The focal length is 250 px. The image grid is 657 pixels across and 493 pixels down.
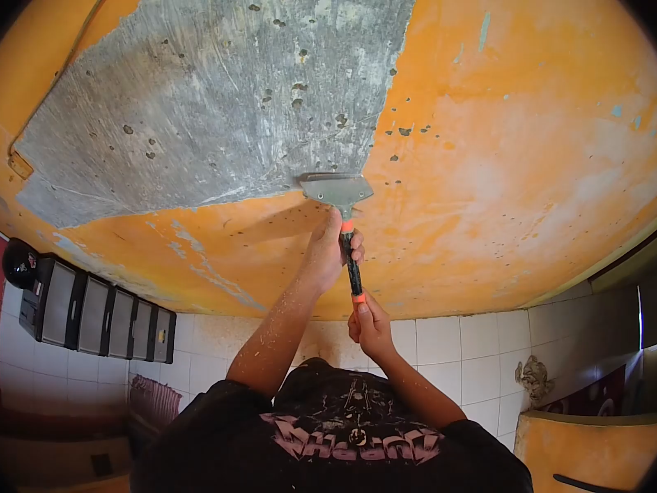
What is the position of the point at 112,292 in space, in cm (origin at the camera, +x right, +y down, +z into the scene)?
(-120.2, 24.1, 100.4)

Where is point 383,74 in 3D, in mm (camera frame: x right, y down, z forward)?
(56, -177, 211)

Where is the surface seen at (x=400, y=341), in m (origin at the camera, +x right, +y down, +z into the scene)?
(0.432, 0.566, 1.403)

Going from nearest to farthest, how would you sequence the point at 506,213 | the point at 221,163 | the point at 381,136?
the point at 381,136
the point at 221,163
the point at 506,213

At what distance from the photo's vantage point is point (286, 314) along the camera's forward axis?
375mm

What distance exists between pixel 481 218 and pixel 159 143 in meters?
0.59

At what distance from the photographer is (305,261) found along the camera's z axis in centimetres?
37.6

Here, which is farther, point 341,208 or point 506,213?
point 506,213

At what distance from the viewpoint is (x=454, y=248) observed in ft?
1.96

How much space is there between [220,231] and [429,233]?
465 millimetres

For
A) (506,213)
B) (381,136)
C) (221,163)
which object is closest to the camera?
(381,136)

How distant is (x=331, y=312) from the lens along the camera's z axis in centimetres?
143.3

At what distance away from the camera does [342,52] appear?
0.19 m

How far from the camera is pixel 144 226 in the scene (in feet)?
1.61

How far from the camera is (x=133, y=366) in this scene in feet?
4.78

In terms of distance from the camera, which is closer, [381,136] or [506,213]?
[381,136]

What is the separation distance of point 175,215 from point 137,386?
6.271 ft

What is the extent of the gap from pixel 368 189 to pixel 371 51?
20.9 centimetres

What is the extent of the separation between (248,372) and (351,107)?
0.40 meters

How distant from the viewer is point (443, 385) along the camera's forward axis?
1.24m

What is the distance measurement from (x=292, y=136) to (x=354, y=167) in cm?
10.1

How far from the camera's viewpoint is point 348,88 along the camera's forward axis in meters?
0.23
